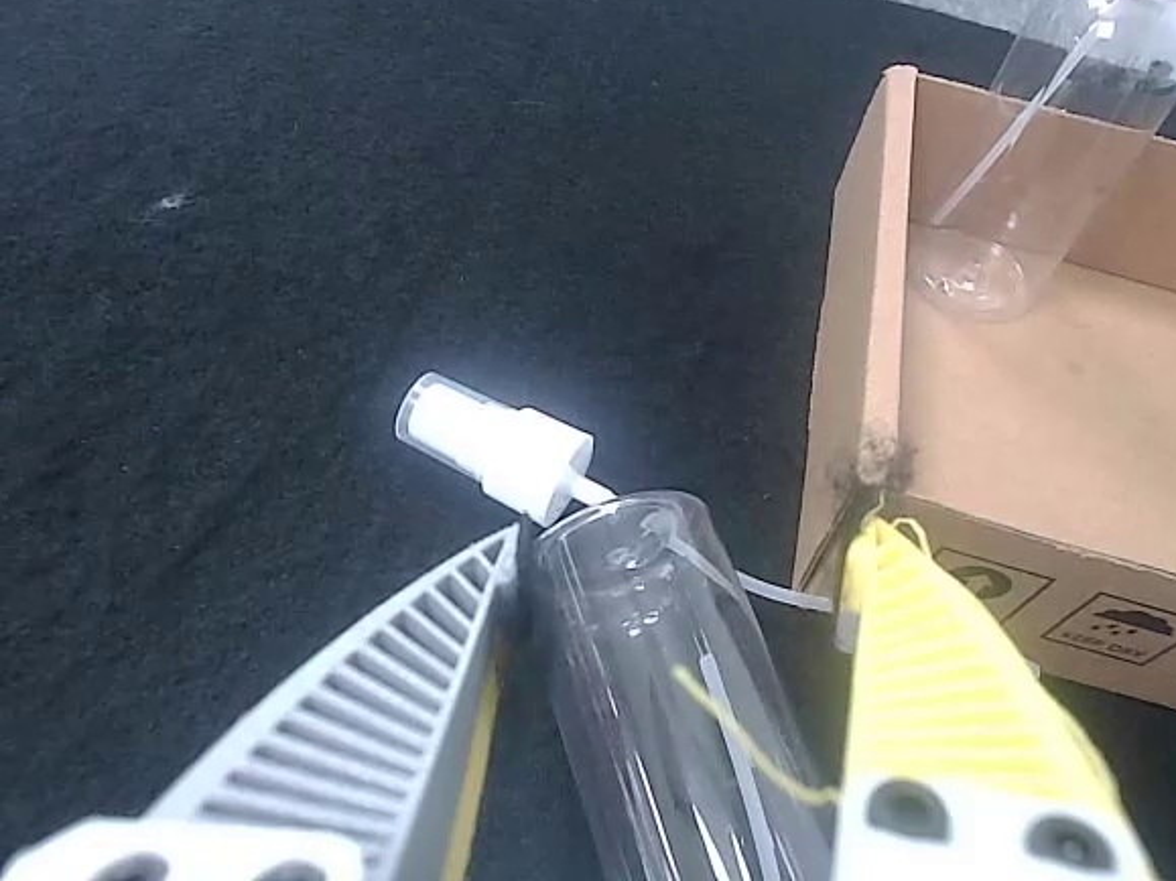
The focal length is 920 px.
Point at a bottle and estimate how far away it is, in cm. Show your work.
Position in the image: (1107, 49)
Edges: (1012, 49), (1149, 137)
Size in pixels = √((1149 - 1012)² + (137 - 49)²) = 163 px
Physical size ≈ 4.3 cm
Depth = focal length × physical size / size in pixels = 920 × 4.3 / 163 = 24.3 cm
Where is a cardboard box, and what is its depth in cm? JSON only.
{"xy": [1103, 443], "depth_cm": 26.4}
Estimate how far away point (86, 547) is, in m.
0.206
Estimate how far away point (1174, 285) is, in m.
0.309
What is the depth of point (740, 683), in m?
0.159
